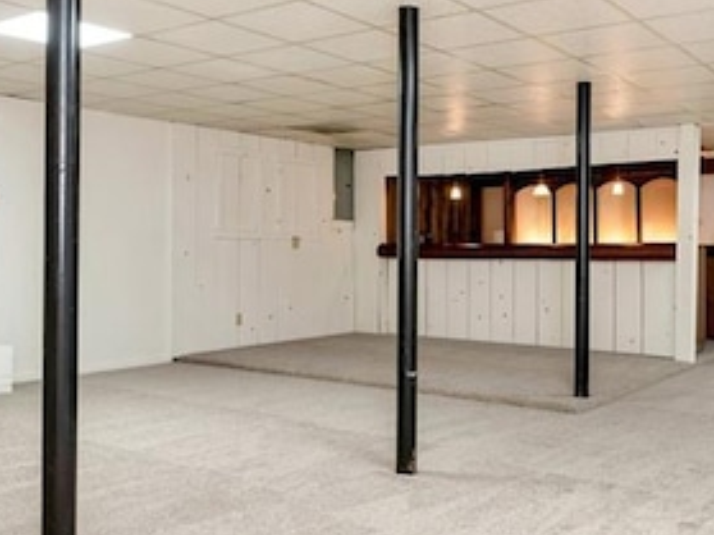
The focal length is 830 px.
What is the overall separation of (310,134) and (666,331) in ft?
15.8

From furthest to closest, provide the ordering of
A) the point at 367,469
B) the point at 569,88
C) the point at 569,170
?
the point at 569,170 > the point at 569,88 > the point at 367,469

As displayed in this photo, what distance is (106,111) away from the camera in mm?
8473

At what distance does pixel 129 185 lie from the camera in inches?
346

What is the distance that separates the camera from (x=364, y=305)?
38.9 ft

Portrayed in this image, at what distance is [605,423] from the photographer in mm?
5903

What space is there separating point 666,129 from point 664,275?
1652mm

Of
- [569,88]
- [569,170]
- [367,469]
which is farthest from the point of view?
[569,170]

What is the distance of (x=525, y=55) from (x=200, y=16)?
7.32 feet

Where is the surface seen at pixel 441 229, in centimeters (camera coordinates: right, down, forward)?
(120, -54, 1145)

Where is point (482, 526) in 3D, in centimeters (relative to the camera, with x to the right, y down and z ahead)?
(58, 118, 379)

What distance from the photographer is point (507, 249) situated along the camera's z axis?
10.4 metres

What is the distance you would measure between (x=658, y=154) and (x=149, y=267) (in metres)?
5.79

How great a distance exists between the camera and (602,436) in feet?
18.1

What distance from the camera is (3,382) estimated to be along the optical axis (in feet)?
24.0

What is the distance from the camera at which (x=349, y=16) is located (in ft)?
15.8

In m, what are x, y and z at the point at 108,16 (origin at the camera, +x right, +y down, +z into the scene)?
(-1.47, -1.50, 5.01)

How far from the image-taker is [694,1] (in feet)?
14.3

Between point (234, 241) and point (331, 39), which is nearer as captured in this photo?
point (331, 39)

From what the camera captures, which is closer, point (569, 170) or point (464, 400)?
point (464, 400)

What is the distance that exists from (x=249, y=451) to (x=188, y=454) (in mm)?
369

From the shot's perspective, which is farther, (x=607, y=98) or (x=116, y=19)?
(x=607, y=98)

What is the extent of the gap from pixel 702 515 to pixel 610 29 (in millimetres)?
2871
